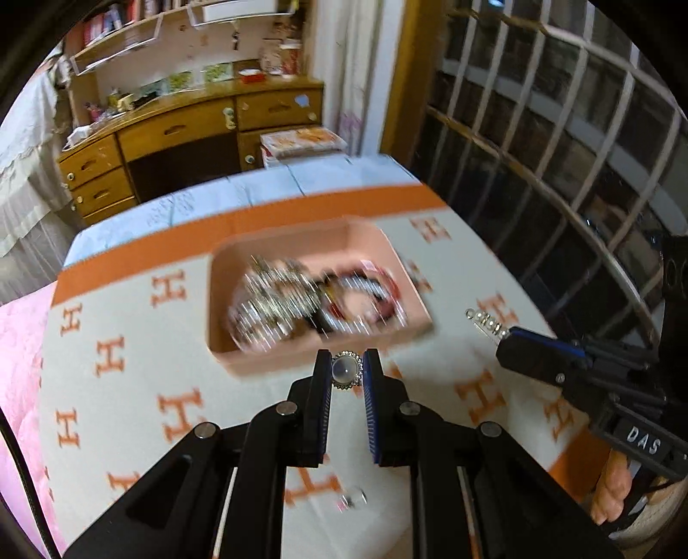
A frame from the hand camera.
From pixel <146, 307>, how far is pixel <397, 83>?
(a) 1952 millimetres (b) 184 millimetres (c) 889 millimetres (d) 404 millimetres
c
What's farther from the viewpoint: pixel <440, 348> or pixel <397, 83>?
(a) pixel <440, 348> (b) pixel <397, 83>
b
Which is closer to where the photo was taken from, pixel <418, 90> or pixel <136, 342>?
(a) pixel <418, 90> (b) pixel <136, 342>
b
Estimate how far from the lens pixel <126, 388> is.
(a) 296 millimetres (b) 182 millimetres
b
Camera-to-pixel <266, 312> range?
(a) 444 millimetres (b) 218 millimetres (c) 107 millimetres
b
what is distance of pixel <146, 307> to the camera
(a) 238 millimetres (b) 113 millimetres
a
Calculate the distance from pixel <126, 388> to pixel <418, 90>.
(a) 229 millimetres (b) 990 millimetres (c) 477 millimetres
b
